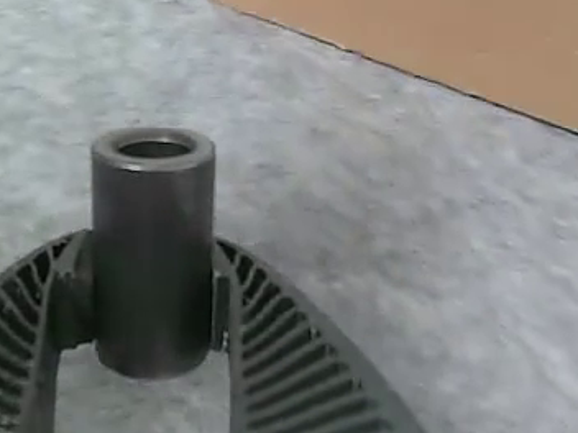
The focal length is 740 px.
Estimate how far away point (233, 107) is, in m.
0.291
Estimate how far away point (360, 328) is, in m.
0.234
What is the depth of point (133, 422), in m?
0.212
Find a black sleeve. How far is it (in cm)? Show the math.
Location: (153, 251)
Edge pixels: (151, 378), (153, 128)
Size in pixels = sqrt((153 - 151)^2 + (378 - 128)^2) = 250 px
Actual size: about 4.3 cm
Depth = focal length * actual size / size in pixels = 740 * 4.3 / 250 = 12.7 cm
